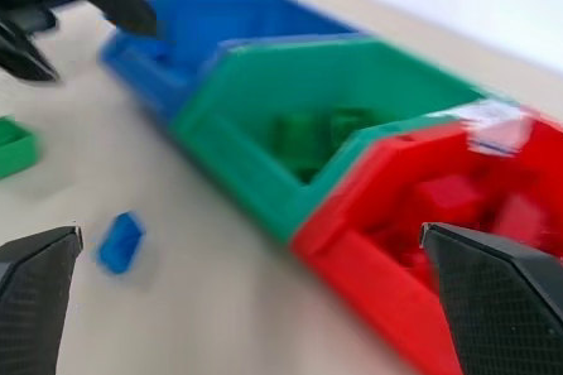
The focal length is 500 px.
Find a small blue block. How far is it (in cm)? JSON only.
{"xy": [118, 249], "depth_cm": 23.8}
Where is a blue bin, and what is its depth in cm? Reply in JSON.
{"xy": [154, 75], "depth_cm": 32.9}
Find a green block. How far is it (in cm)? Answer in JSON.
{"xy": [0, 145], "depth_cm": 28.6}
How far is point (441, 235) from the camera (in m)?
0.095
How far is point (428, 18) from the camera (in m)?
0.746
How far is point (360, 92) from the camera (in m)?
0.368
